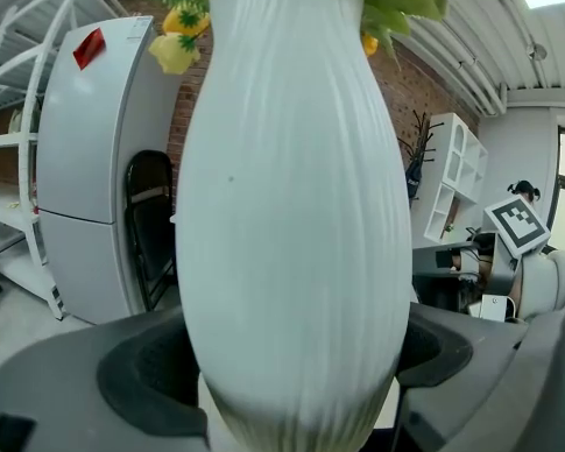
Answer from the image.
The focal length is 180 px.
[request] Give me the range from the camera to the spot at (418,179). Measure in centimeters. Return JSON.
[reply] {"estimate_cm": 111.7}
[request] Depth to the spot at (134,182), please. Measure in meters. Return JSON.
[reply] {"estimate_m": 0.647}
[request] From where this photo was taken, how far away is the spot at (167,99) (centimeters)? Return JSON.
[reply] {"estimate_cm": 78.7}
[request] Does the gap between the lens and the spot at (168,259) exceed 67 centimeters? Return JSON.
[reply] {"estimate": true}
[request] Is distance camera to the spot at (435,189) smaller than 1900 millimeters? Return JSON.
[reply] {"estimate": true}
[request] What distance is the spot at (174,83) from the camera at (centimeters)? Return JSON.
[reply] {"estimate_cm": 79.1}
